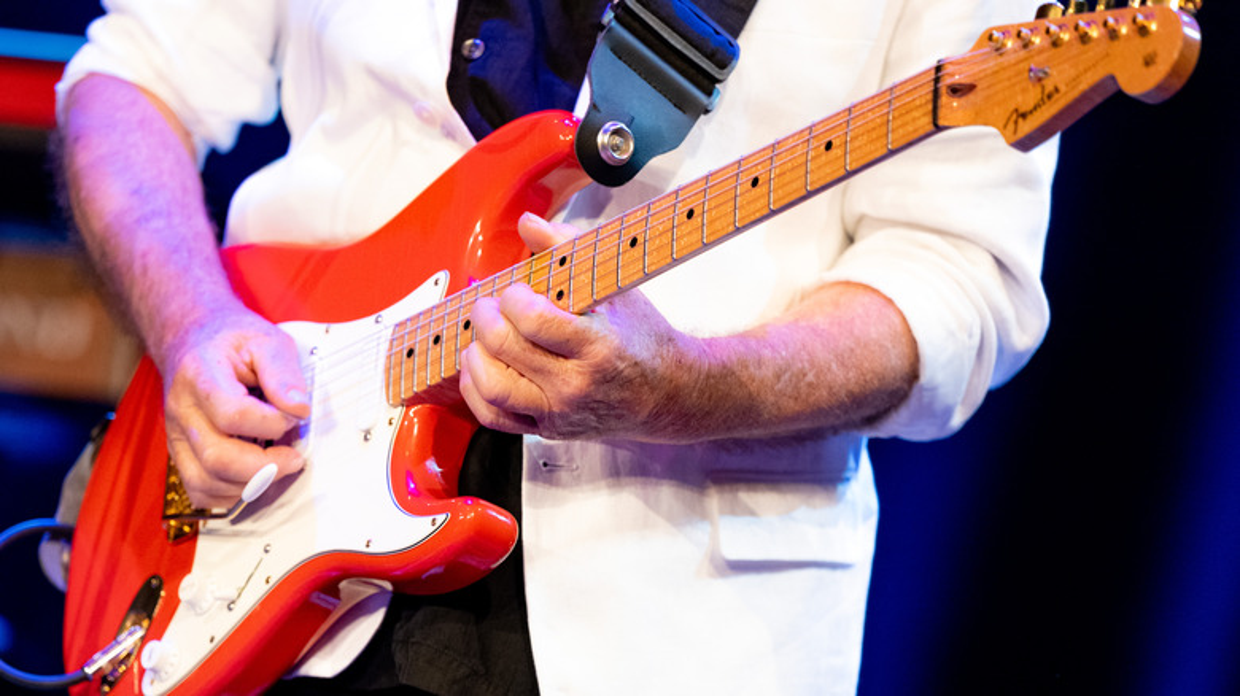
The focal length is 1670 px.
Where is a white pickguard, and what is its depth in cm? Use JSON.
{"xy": [307, 494], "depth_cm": 113.3}
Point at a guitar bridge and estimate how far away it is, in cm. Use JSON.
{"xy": [178, 507], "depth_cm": 120.4}
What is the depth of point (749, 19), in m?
1.17
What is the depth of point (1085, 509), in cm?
143.9
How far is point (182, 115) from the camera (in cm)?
140.2
